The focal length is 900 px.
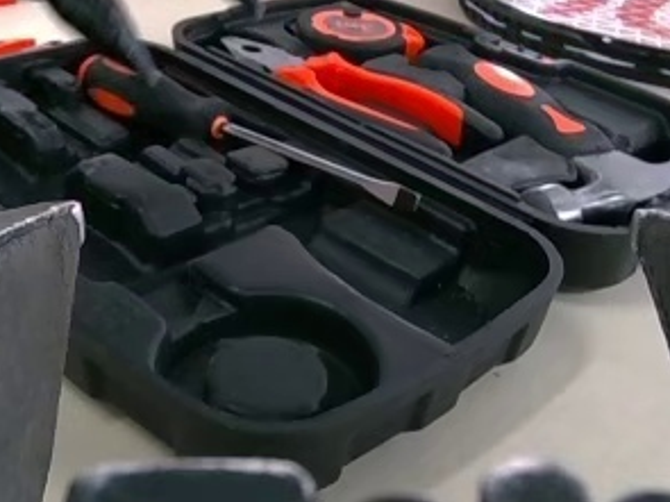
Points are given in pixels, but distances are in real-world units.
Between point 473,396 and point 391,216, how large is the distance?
77 millimetres

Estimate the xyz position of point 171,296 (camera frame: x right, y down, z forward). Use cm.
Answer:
(-4.6, 1.2, 25.2)

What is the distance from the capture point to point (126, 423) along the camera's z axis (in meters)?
0.228

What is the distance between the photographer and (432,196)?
0.974ft

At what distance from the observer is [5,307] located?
0.077m

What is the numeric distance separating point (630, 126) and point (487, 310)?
13.7cm

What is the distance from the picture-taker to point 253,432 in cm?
20.2

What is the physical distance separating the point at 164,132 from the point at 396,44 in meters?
0.134

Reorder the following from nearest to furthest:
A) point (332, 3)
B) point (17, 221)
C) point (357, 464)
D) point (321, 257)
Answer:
point (17, 221), point (357, 464), point (321, 257), point (332, 3)

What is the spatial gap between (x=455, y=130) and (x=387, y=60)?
0.254ft

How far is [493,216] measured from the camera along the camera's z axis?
0.287 m

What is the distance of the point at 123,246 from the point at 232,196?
39 millimetres

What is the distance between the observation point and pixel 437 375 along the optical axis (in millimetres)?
222

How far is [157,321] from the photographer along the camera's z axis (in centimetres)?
23.8

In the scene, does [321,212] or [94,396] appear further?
[321,212]

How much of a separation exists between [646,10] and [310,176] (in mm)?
326

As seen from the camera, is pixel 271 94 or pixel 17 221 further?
pixel 271 94

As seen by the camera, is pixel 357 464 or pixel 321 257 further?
pixel 321 257

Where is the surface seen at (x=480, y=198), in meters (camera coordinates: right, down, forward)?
(0.048, -0.018, 0.296)

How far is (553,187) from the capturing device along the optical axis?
1.029 ft

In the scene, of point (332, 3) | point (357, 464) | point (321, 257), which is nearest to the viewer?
point (357, 464)

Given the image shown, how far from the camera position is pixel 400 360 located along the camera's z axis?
228mm

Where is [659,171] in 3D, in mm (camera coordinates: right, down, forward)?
(120, -30, 335)
